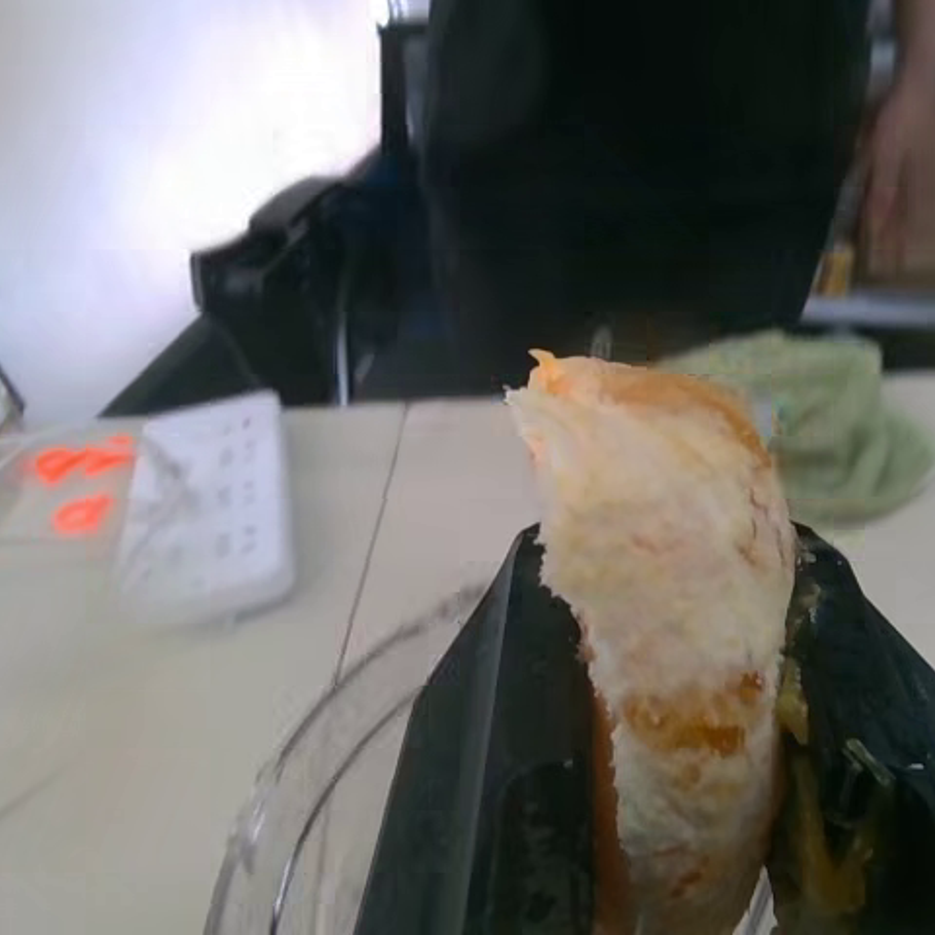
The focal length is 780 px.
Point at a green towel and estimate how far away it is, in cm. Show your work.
Pixel: (854, 458)
Edges: (751, 337), (900, 505)
Span in pixels = sqrt((900 - 751)**2 + (505 - 337)**2) = 225 px
True span ~ 13.8 cm
Distance = focal length * true span / span in pixels = 780 * 13.8 / 225 = 47.8 cm
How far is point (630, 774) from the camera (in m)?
0.059
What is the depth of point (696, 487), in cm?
6.4
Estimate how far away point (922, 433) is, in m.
0.475
